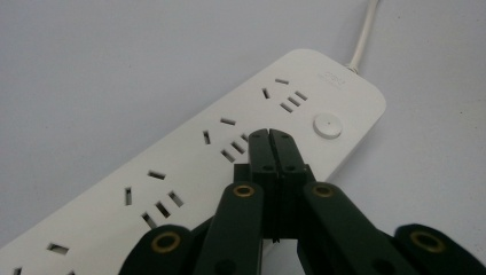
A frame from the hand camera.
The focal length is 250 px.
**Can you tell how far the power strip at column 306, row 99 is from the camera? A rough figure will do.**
5 inches

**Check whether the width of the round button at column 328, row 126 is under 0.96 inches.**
yes

